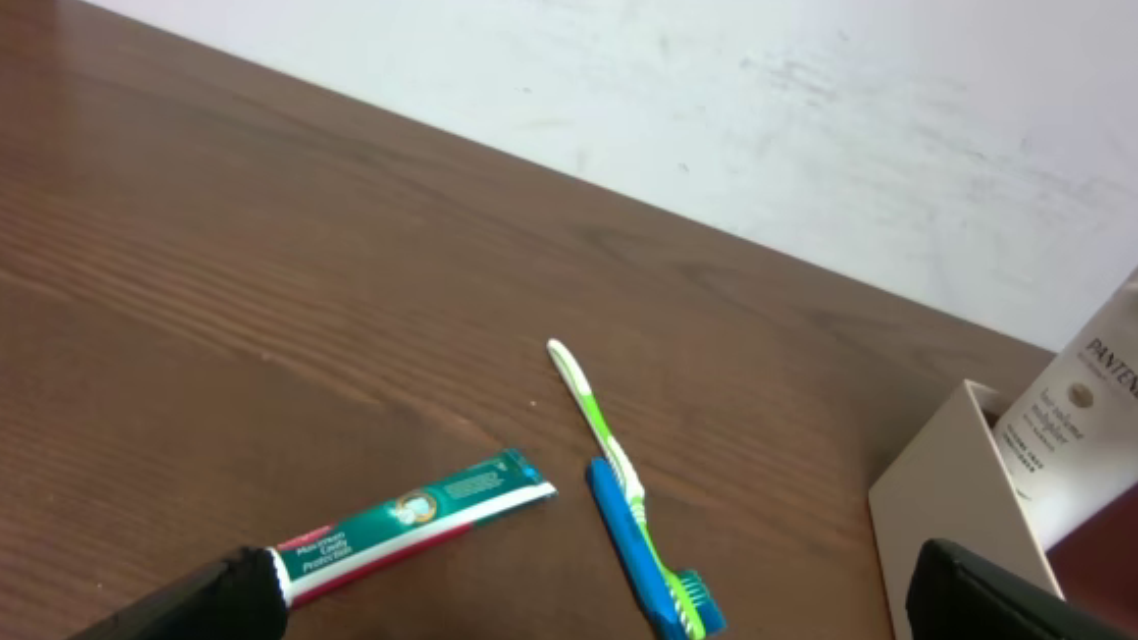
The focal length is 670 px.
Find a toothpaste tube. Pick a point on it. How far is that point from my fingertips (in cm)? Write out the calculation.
Where the fingertips would meet: at (574, 579), depth ≈ 9.5 cm
Toothpaste tube: at (345, 549), depth ≈ 23.6 cm
Ahead = object depth - fingertip depth = 23.6 - 9.5 = 14.1 cm
Right of the fingertips ≈ -8.3 cm
Down from the fingertips ≈ 3.9 cm
Straight-line distance = sqrt(ahead^2 + right^2 + down^2) = sqrt(14.1^2 + (-8.3)^2 + 3.9^2) = 16.8 cm
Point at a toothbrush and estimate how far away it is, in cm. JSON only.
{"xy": [694, 606], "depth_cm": 27.2}
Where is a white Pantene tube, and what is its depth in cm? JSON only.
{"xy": [1126, 400], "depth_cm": 24.9}
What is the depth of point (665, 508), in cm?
32.5
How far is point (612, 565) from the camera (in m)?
0.291
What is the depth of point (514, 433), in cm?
33.4
